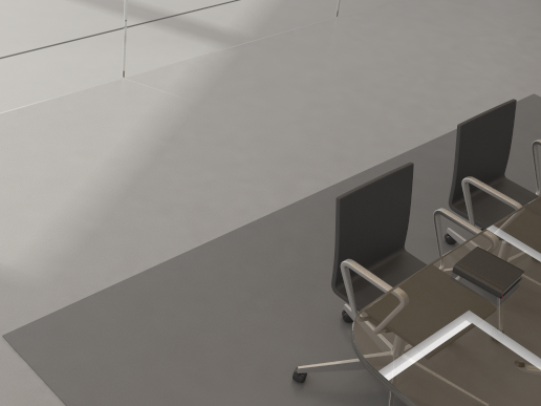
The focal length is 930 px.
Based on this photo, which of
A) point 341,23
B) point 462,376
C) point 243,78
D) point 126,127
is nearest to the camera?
point 462,376

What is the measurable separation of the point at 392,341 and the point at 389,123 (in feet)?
9.16

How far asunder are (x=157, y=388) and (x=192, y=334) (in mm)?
325

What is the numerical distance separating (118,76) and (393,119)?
5.39 ft

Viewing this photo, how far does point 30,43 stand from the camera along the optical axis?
193 inches

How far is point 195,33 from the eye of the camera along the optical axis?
18.8 ft

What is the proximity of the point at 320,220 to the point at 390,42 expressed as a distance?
230 cm

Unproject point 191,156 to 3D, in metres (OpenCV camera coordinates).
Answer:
(-0.41, -0.24, 4.87)

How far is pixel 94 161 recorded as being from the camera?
4.73 m

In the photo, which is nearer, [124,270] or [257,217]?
[124,270]

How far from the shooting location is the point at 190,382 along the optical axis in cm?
355

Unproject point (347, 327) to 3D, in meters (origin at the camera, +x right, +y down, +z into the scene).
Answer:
(0.32, 0.52, 3.91)

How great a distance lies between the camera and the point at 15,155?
15.4ft

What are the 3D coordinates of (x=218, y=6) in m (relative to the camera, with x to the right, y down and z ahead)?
(-0.32, -1.23, 5.75)

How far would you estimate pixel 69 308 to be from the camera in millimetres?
3803

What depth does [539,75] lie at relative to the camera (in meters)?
6.23

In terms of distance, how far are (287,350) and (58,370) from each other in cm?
89

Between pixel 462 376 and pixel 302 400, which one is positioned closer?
pixel 462 376

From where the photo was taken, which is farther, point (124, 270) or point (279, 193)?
point (279, 193)

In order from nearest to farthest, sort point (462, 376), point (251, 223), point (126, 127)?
point (462, 376) → point (251, 223) → point (126, 127)

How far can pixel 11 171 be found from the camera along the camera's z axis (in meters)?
4.56

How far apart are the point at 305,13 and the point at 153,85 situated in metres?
1.45

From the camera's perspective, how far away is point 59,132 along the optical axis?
16.1 ft
